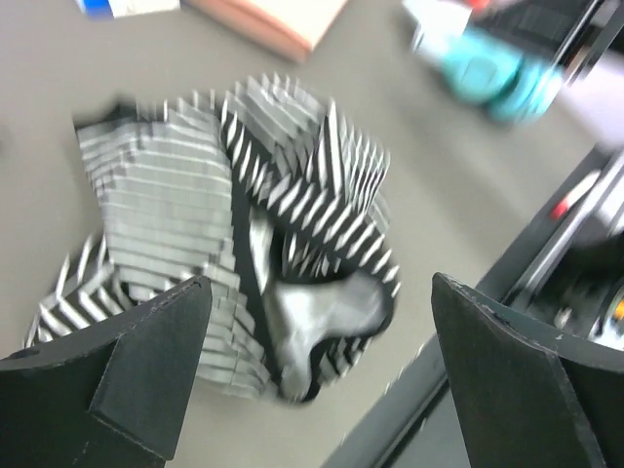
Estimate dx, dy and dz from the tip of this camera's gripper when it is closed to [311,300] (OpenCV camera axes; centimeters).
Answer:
(-0.4, 2.0, 7.6)

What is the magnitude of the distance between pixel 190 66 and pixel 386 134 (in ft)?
0.728

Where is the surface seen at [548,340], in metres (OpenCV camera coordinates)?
(0.050, 0.023, 0.081)

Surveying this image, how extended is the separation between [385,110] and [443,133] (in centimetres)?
8.0

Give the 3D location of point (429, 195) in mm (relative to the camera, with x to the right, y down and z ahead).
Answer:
(125, -44, 423)

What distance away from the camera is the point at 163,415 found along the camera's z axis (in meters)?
0.106

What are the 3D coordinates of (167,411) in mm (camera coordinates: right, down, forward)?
(-43, 51, 108)

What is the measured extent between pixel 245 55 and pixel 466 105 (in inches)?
11.68

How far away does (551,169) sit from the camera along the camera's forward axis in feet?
1.700

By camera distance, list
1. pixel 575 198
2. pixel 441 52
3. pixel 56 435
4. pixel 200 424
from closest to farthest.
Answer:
pixel 56 435 < pixel 200 424 < pixel 441 52 < pixel 575 198

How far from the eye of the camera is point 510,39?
0.982ft

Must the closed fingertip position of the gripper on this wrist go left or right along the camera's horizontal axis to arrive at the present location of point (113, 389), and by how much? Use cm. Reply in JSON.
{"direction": "left", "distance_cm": 4.5}

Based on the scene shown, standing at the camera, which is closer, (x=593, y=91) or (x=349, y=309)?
(x=349, y=309)

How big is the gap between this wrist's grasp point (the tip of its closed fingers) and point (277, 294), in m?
0.084

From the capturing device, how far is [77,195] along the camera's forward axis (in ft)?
0.976

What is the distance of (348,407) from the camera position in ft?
0.998

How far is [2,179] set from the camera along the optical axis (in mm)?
284

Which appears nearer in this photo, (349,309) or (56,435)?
(56,435)

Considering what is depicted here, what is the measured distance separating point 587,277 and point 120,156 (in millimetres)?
470

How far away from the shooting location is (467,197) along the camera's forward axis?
1.448 feet

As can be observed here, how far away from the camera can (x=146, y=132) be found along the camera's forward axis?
26.8 cm

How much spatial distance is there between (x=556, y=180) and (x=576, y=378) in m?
0.539

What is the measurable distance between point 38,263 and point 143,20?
267 millimetres

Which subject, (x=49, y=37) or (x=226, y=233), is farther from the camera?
(x=49, y=37)

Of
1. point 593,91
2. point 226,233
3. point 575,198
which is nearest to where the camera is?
point 226,233

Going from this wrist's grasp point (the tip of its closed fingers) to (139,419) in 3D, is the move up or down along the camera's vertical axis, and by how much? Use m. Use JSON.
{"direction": "down", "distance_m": 0.026}

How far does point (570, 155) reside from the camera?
0.547 metres
